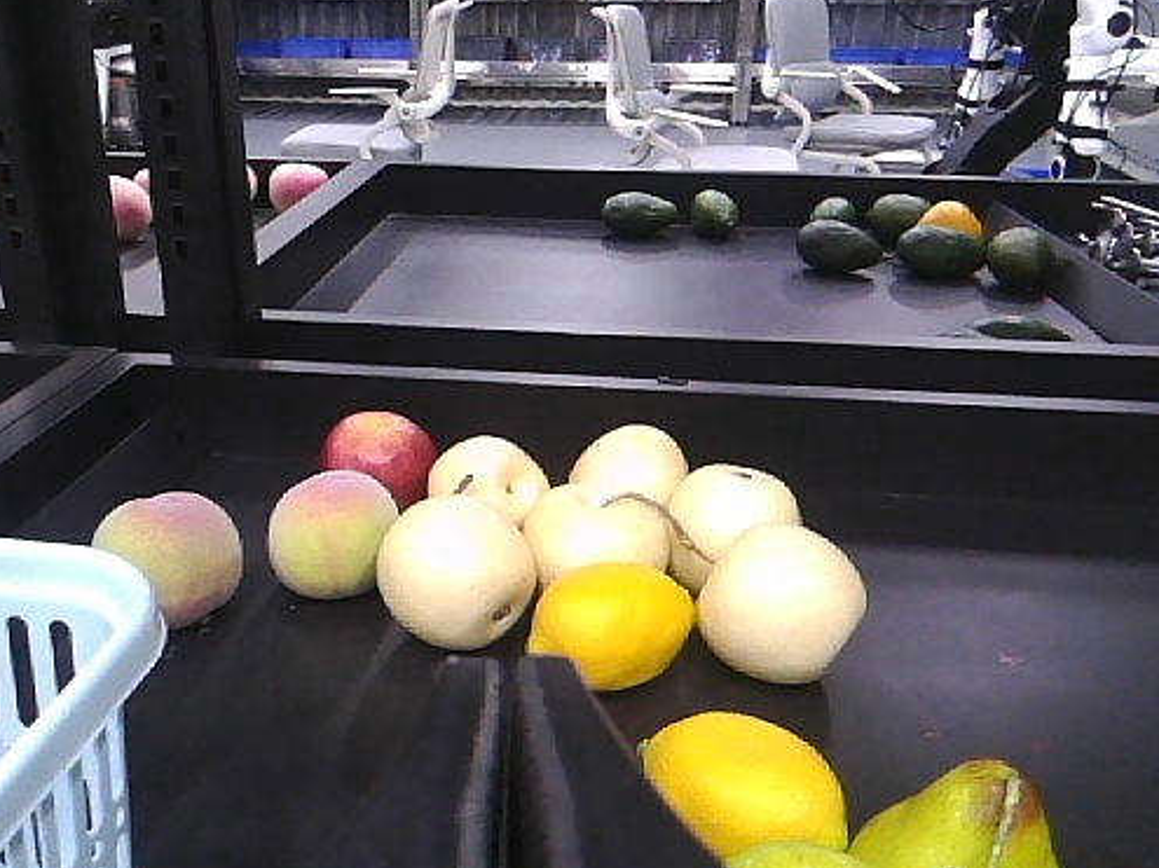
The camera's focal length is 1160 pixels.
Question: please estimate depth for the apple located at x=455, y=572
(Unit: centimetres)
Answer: 60.0 centimetres

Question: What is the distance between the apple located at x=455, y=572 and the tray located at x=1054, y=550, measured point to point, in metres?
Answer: 0.400 metres

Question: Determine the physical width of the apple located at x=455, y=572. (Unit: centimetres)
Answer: 8.3 centimetres

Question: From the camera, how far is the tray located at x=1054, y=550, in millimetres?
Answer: 739 millimetres

